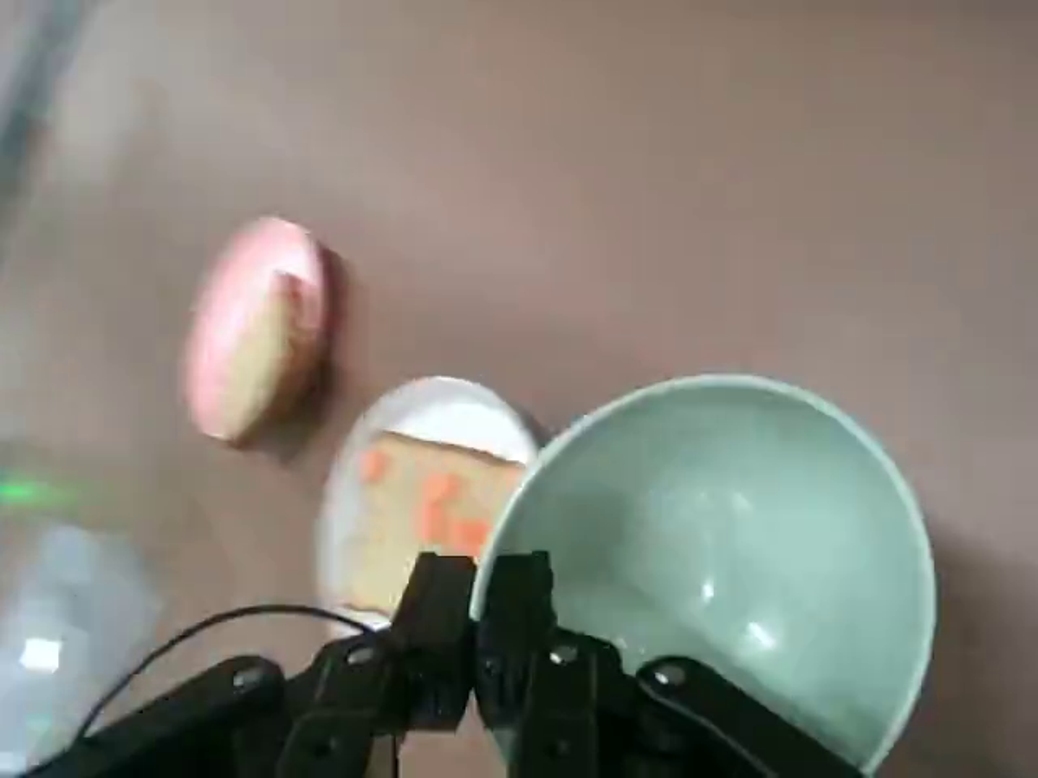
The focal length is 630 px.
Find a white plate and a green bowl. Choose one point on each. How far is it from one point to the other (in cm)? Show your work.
White plate: at (438, 409), depth ≈ 39.7 cm
Green bowl: at (722, 519), depth ≈ 17.0 cm
Gap in the image plane ≈ 11.0 cm
Depth gap = 39.7 − 17.0 = 22.7 cm
Total distance = √(gap in the image plane² + depth gap²) = √(11.0² + 22.7²) = 25.2 cm
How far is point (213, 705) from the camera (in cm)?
9.2
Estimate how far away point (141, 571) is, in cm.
61.4
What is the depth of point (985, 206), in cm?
24.5
